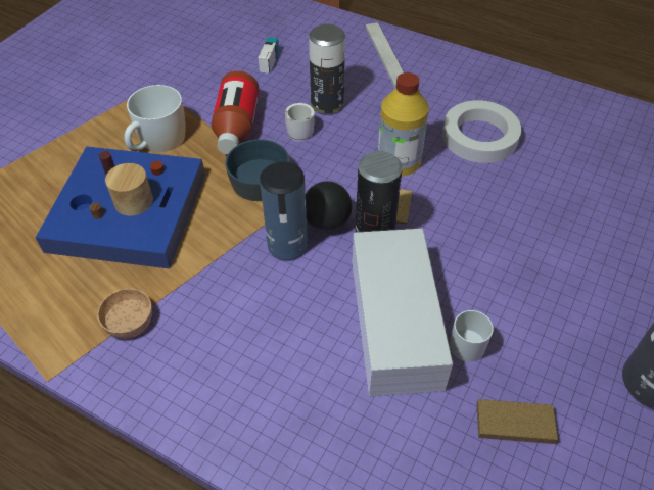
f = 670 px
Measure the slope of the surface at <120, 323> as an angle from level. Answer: 0°
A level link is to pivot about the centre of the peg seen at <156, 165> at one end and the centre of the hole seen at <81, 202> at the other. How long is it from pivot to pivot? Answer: 111 millimetres
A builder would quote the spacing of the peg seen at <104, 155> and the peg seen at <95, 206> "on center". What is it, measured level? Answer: 66 millimetres
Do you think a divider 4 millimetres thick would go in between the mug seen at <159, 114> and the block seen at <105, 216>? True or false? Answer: true
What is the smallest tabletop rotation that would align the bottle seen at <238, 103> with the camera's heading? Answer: 3°
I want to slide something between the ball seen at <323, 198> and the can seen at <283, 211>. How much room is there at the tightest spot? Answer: 8 millimetres
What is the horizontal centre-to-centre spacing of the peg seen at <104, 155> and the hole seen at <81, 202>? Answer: 55 millimetres
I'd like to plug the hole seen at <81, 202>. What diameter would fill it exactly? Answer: 29 millimetres
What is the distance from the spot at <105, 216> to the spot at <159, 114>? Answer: 227 millimetres
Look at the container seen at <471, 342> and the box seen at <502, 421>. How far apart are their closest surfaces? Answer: 53 millimetres
